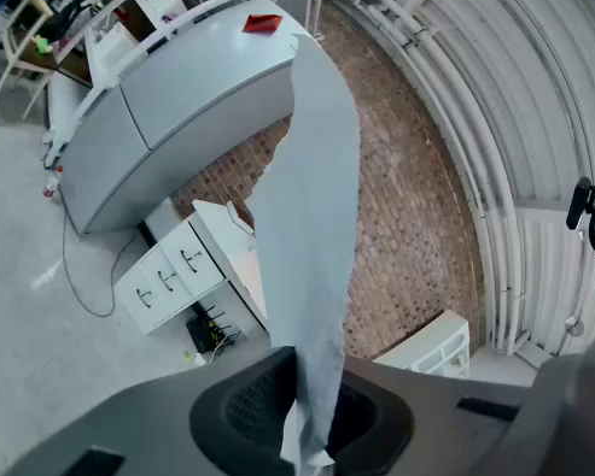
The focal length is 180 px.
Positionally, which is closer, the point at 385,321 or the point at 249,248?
the point at 249,248

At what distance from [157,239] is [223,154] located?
2.800 ft

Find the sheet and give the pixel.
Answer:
(319,193)

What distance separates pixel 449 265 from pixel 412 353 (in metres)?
0.97

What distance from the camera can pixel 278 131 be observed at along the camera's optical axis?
1.30m

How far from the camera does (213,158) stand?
1.18 meters

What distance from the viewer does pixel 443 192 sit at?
58.64 inches

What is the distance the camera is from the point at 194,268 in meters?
0.76

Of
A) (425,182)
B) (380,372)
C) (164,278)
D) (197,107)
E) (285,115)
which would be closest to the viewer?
(380,372)

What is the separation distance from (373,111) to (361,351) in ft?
7.26

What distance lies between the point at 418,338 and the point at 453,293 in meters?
0.68

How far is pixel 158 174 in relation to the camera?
0.88 metres

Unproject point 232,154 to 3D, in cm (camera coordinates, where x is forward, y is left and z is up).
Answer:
(128.6, 48.0, 63.2)

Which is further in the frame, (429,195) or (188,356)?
(429,195)

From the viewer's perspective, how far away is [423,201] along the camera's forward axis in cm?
147.3

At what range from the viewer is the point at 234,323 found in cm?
135.6

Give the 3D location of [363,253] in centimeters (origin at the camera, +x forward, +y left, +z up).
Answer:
(146.1, -54.8, -12.3)

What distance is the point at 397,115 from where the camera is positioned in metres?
1.37
